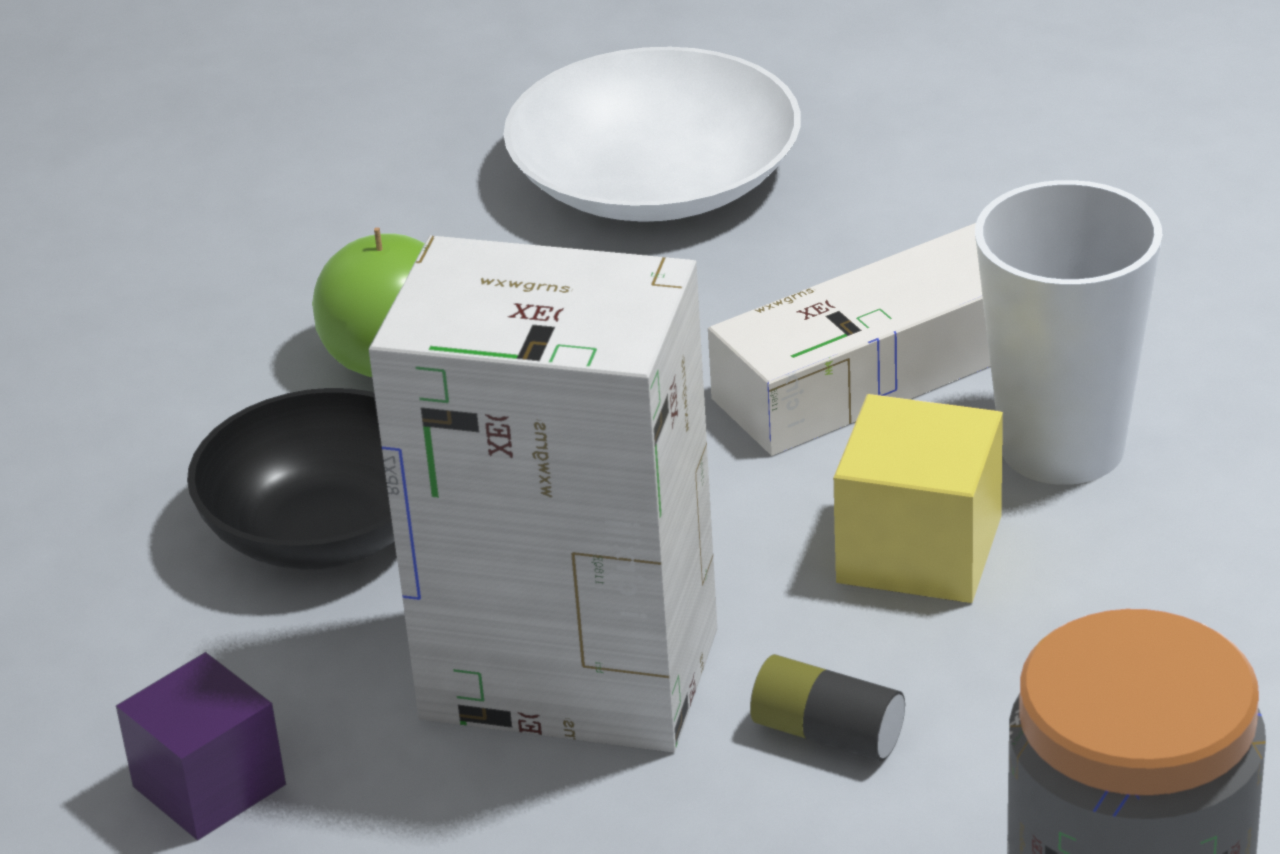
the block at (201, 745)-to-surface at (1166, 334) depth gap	0.23 metres
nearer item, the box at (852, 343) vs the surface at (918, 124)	the box at (852, 343)
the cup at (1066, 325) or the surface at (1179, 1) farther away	the surface at (1179, 1)
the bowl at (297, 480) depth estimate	1.28 metres
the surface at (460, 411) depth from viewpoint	1.08 metres
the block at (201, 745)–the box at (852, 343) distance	0.33 metres
